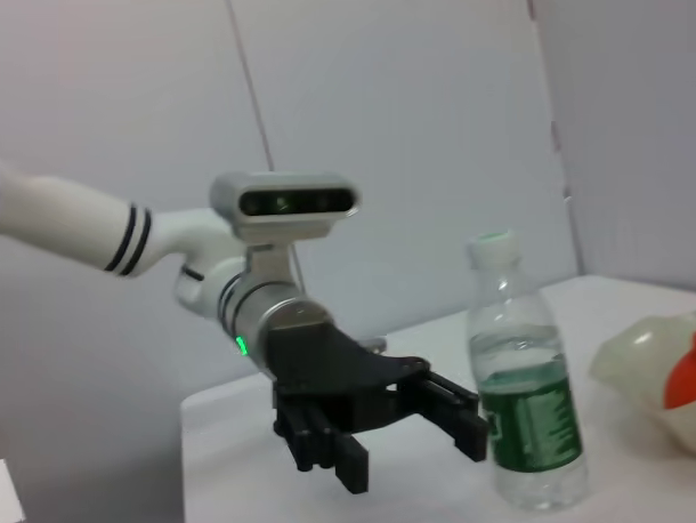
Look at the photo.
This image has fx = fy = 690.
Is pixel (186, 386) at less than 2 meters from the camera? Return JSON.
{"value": true}
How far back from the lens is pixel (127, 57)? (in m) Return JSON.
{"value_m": 0.796}
